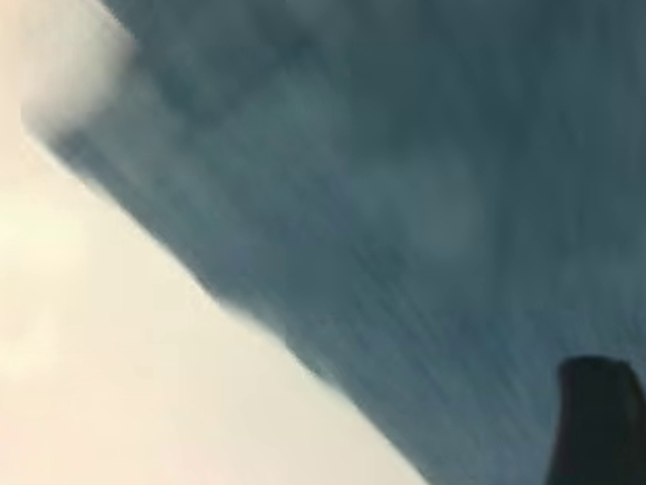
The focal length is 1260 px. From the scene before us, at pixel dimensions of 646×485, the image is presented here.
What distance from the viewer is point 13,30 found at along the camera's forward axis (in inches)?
8.84

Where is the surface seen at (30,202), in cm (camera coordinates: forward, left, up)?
(24.0, 5.4, 0.8)

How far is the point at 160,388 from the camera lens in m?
0.26

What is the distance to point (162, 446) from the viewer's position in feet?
0.86

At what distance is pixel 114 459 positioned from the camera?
0.870 feet

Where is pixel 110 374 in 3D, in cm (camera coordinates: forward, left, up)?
(25.6, 4.1, -2.6)

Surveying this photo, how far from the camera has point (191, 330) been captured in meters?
0.25

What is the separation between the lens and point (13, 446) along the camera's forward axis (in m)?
0.27

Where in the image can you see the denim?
(584, 63)

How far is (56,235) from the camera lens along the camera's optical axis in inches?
9.56

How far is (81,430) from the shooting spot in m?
0.26
